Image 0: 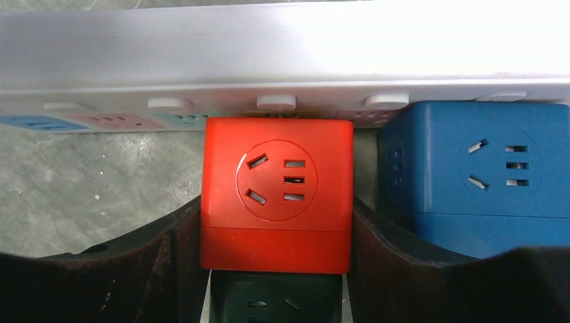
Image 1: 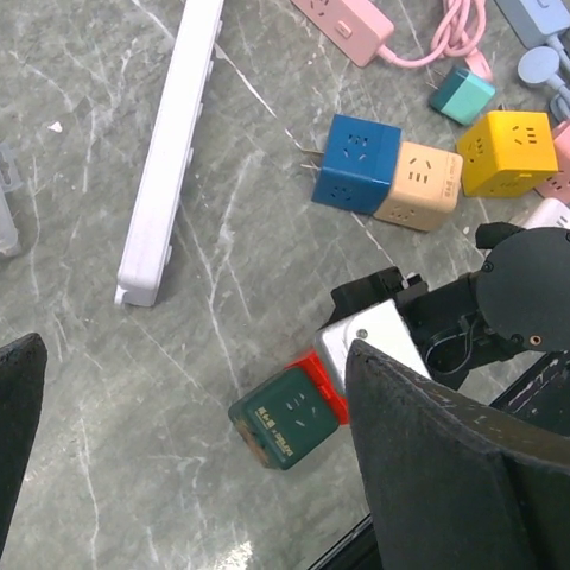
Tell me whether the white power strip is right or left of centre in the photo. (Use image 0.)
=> left
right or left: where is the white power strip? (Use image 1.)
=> left
